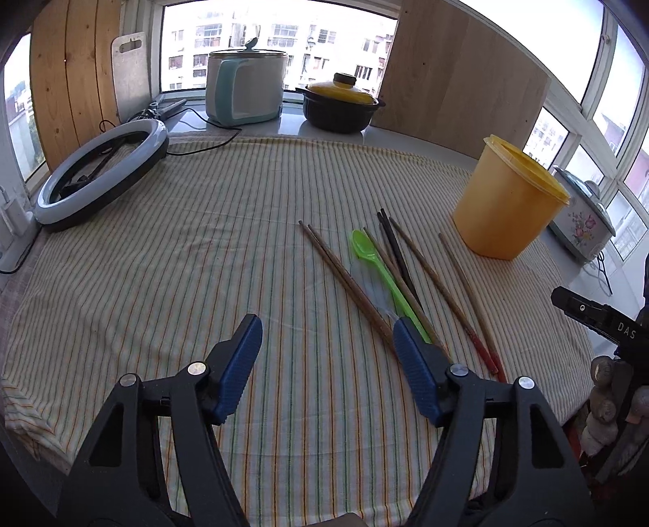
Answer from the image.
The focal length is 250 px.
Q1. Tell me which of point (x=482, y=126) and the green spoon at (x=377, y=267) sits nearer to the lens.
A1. green spoon at (x=377, y=267)

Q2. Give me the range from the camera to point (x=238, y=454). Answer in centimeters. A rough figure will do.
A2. 12

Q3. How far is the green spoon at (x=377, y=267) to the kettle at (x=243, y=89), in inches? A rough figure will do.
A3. 15

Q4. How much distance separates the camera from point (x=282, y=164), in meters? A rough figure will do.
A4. 0.34

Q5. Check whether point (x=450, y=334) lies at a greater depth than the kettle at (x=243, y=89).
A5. no

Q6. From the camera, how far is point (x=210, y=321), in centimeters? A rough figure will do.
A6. 18

